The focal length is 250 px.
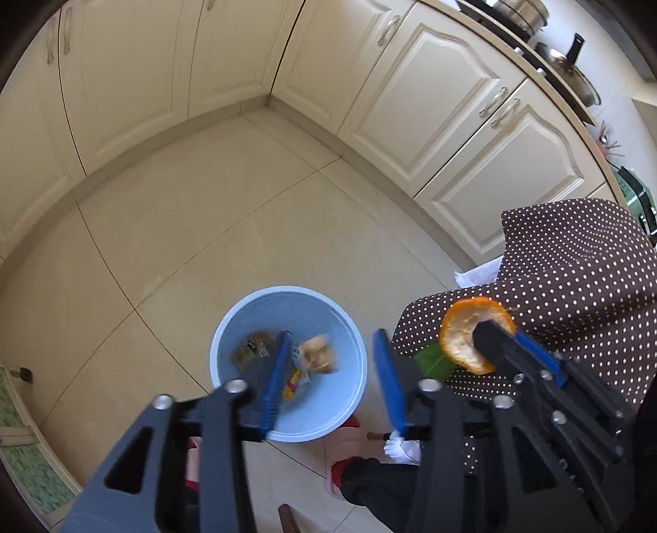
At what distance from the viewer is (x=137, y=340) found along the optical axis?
18.50 inches

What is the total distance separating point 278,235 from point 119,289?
499mm

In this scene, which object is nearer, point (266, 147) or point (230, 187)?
point (230, 187)

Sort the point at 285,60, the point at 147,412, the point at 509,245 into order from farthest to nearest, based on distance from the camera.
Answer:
the point at 285,60 > the point at 509,245 > the point at 147,412

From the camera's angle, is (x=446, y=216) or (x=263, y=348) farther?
(x=446, y=216)

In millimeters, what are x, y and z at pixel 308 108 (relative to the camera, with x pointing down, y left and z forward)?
(-705, 97, 912)

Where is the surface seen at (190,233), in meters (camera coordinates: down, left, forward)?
(-0.114, 0.399, 0.636)

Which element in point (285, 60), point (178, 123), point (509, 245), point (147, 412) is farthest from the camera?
point (285, 60)

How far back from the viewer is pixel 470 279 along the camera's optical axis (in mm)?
495

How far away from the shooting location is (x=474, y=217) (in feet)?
2.68

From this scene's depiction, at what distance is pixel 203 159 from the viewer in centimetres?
75.4

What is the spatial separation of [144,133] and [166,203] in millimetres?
288

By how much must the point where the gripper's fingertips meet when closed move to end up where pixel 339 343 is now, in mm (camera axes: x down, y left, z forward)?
(93, -16, 319)

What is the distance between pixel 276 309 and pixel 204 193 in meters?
0.50

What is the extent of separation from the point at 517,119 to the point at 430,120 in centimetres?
30.1

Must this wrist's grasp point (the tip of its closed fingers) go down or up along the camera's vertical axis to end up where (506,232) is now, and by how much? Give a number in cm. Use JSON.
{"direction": "up", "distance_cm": 11.7}

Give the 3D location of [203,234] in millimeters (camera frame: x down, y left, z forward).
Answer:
(-112, 362, 651)

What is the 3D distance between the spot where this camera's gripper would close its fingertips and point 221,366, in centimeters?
27.0

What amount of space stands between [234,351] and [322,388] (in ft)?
0.69

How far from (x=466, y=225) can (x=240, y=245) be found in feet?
2.63

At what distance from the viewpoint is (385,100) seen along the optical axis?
0.72 metres

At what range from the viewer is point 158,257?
1.874 ft

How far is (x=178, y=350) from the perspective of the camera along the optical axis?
50.8cm

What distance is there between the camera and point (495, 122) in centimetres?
54.7

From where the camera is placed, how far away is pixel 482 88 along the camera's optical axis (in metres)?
0.50

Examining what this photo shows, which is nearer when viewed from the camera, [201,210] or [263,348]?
[263,348]

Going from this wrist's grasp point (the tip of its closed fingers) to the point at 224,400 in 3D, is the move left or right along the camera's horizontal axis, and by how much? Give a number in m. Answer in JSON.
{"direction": "left", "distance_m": 0.036}
